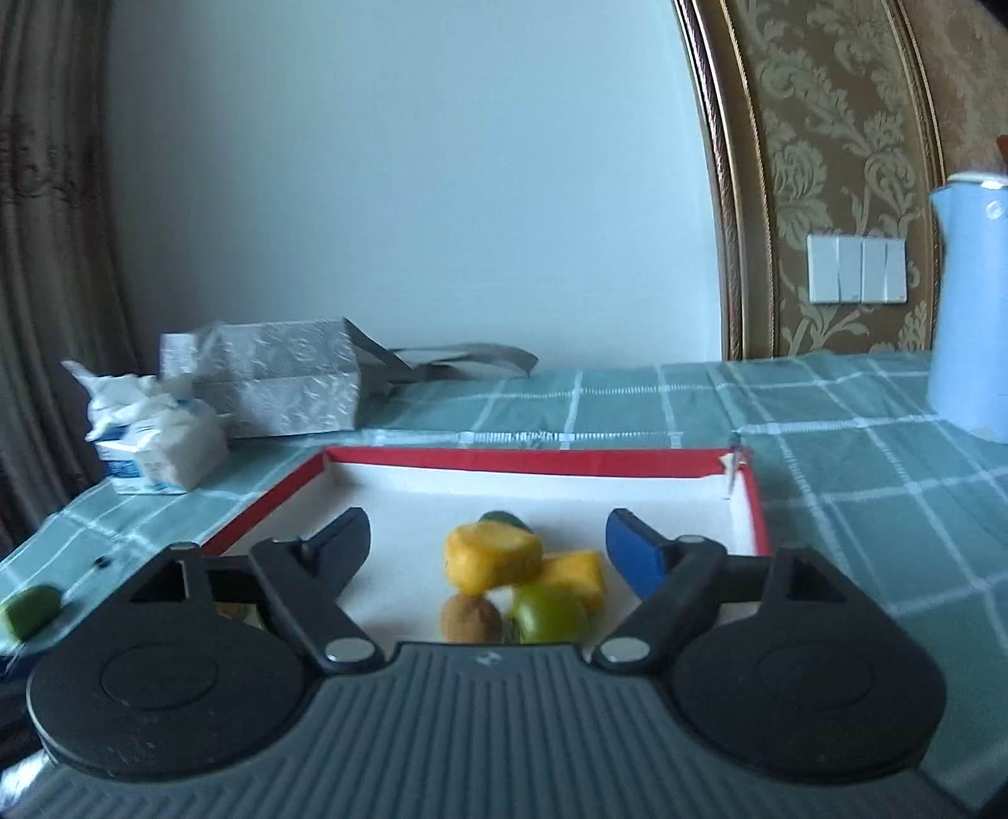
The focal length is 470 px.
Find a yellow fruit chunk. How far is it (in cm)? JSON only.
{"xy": [488, 555], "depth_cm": 20.1}
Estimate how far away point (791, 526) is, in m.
0.231
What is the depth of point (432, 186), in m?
0.658
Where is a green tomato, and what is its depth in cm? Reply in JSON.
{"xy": [544, 612], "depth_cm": 18.2}
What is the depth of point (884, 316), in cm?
47.5
